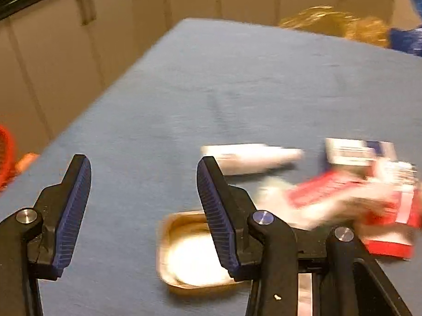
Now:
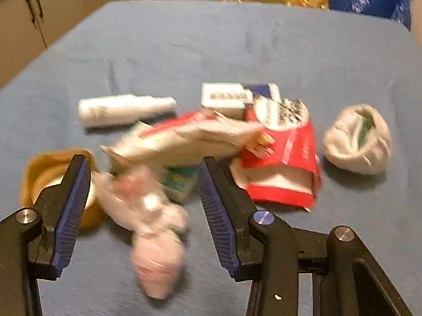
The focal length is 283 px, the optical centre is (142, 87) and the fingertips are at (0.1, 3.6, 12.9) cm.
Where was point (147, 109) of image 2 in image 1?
[276, 160]
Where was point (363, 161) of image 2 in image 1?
out of view
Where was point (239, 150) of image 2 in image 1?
[367, 210]
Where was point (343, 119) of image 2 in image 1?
out of view
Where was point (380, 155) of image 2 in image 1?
out of view
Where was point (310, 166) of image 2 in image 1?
[415, 223]
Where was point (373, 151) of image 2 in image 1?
out of view
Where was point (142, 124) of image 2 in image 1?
[272, 176]
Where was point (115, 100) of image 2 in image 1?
[246, 149]
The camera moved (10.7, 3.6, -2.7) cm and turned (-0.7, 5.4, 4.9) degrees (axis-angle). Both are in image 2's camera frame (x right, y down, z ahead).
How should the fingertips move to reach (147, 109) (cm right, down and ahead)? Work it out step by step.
Match in image 1: (276, 160)
Lens distortion: too large to triangulate
Depth by eye ≈ 29.1 cm
Right of the camera = (x − centre x) × depth ÷ focal length = (147 − 142) × 29.1 ÷ 283 = 0.5 cm
Down from the camera = (y − centre y) × depth ÷ focal length = (109 − 87) × 29.1 ÷ 283 = 2.3 cm
From the fingertips = (right, down, depth) − fingertips = (0.5, 2.3, 29.1) − (0.1, 3.6, 12.9) = (0.4, -1.3, 16.2) cm
Would closing now pinch that exact spot? no
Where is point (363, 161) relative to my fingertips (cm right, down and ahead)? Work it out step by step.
Match in image 1: out of view, so can't triangulate
Depth by eye ≈ 17.0 cm
Right of the camera ≈ 17.8 cm
Down from the camera ≈ 6.0 cm
From the fingertips = (right, down, depth) − fingertips = (17.8, 6.0, 17.0) − (0.1, 3.6, 12.9) = (17.7, 2.4, 4.1) cm
Would closing now pinch that exact spot? no
